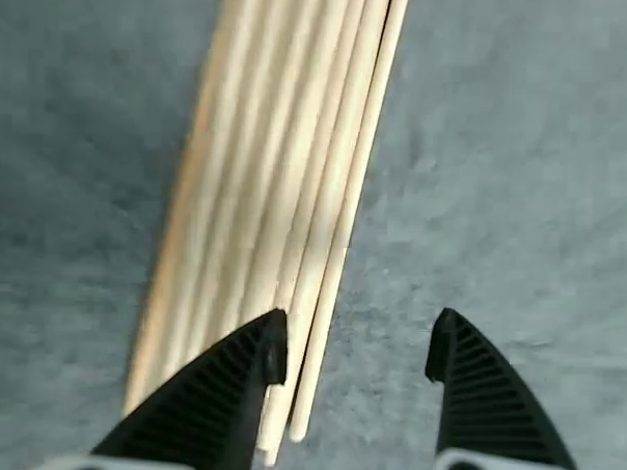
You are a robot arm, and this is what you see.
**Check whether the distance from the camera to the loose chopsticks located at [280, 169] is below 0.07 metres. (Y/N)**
N

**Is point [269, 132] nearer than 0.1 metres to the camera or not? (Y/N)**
N

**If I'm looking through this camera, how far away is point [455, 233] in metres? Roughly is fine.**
0.18 metres or so.

